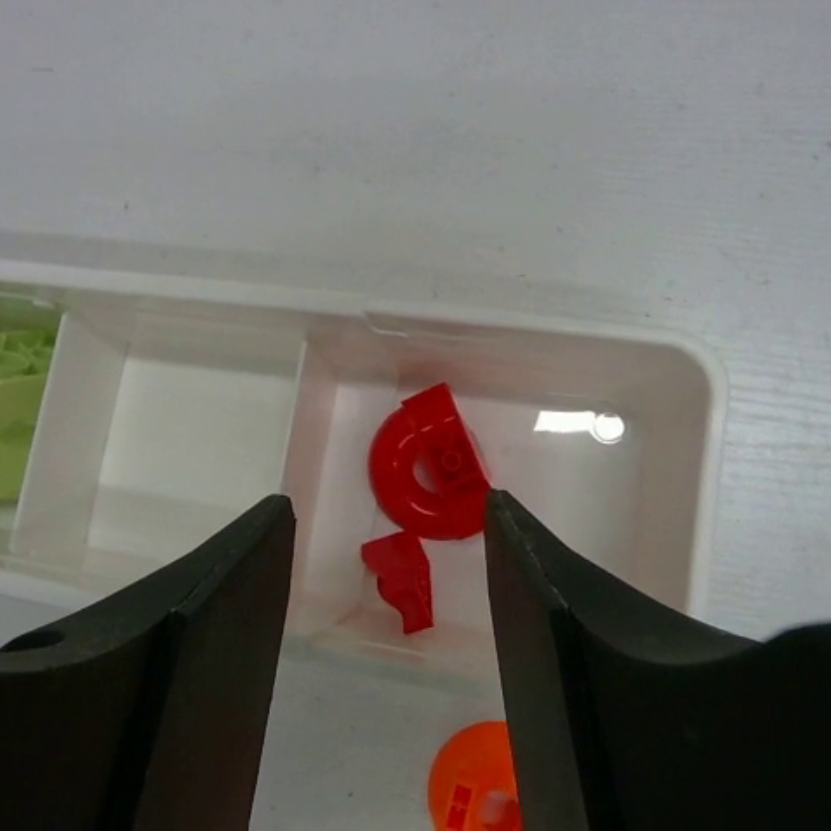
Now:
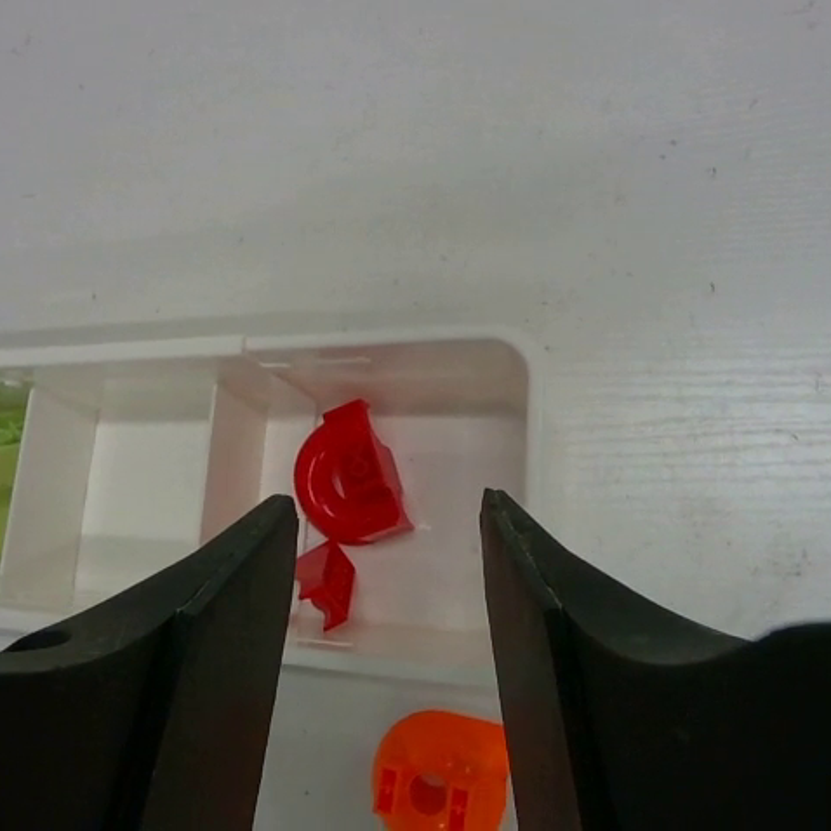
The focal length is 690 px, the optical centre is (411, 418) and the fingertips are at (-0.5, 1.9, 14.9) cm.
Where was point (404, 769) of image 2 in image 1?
[478, 787]
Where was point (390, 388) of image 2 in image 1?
[495, 371]
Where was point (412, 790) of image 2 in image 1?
[482, 807]
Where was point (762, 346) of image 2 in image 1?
out of view
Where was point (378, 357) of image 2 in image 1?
[505, 340]
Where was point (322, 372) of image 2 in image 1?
[434, 346]
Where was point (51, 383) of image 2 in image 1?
[86, 308]
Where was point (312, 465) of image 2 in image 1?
[397, 446]
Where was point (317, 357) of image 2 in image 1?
[437, 330]
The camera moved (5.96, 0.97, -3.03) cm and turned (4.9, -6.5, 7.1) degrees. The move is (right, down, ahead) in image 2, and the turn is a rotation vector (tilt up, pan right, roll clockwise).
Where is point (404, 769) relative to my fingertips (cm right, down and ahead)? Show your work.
Same point in image 1: (478, 787)
Lens distortion: small
With the camera's turn undone = (478, 787) rotated by (-4.9, 6.5, -7.1) degrees = (617, 859)
Parallax in x = 617 - 404 = 213 px
Pixels from centre = 617 - 411 = 206 px
Depth = (focal length · move right - pixels from centre · move ahead) / parallax = (690 · 5.96 - 206 · (-3.03)) / 213 = (4112.4 - (-624.18)) / 213 = 4736.58 / 213 = 22.2 cm
Right of the camera = (x - centre x) · depth / focal length = (404 - 411) · 22.2 / 690 = -0.2 cm
Down from the camera = (y - centre y) · depth / focal length = (769 - 418) · 22.2 / 690 = 11.3 cm
Offset = (right, down, depth) - fingertips = (-0.2, 11.3, 22.2) - (-0.5, 1.9, 14.9) = (0.3, 9.4, 7.3) cm
Between the fingers? no
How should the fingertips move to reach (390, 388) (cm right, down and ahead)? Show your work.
Same point in image 1: (495, 371)
Lens distortion: small
With the camera's turn undone = (495, 371) rotated by (-4.9, 6.5, -7.1) degrees = (572, 415)
Parallax in x = 572 - 390 = 182 px
Pixels from centre = 572 - 411 = 161 px
Depth = (focal length · move right - pixels from centre · move ahead) / parallax = (690 · 5.96 - 161 · (-3.03)) / 182 = (4112.4 - (-487.83)) / 182 = 4600.23 / 182 = 25.3 cm
Right of the camera = (x - centre x) · depth / focal length = (390 - 411) · 25.3 / 690 = -0.8 cm
Down from the camera = (y - centre y) · depth / focal length = (388 - 418) · 25.3 / 690 = -1.1 cm
Offset = (right, down, depth) - fingertips = (-0.8, -1.1, 25.3) - (-0.5, 1.9, 14.9) = (-0.3, -3.0, 10.4) cm
Between the fingers? no
